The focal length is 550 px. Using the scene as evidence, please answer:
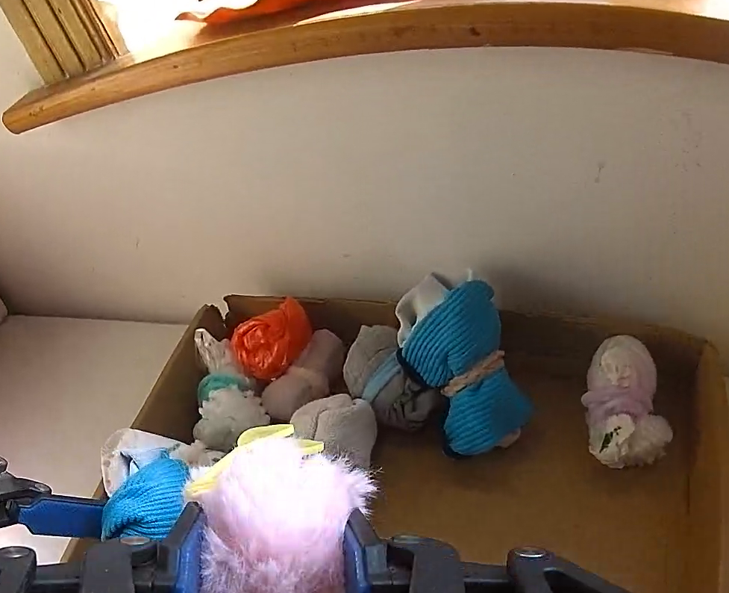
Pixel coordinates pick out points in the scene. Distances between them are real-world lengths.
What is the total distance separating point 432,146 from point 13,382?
373 mm

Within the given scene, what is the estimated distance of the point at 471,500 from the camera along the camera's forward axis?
252 mm

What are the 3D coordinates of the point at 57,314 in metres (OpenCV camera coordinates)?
(-0.266, 0.008, 0.433)

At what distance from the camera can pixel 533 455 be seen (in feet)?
0.862

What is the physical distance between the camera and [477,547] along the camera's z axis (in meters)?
0.235

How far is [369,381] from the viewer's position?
0.886 feet

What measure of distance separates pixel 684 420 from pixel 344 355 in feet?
0.636

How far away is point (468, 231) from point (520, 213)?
1.14 inches

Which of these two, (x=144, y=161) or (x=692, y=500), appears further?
(x=144, y=161)

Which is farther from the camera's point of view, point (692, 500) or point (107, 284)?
point (107, 284)

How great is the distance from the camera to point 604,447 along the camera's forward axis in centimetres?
23.3

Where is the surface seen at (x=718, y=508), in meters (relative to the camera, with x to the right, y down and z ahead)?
(0.150, 0.077, 0.182)

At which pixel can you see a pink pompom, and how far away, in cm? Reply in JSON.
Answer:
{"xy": [275, 522], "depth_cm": 11.6}

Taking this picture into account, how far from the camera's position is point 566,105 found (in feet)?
0.706

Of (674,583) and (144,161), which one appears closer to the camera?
(674,583)

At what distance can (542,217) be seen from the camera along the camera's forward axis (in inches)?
9.93

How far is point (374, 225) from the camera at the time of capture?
0.284m

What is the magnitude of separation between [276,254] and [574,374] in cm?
18.0
